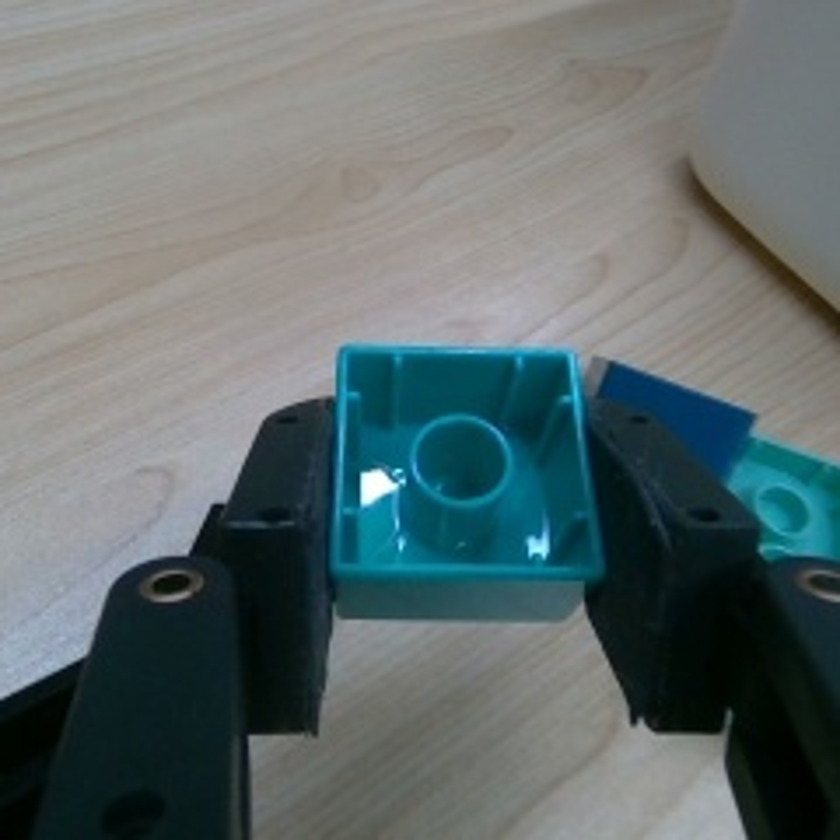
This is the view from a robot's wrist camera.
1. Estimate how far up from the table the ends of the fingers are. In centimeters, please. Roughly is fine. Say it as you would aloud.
five centimetres
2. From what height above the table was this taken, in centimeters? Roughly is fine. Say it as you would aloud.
fifteen centimetres
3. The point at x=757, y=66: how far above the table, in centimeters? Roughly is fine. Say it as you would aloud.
five centimetres
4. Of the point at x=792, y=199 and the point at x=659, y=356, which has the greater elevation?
the point at x=792, y=199
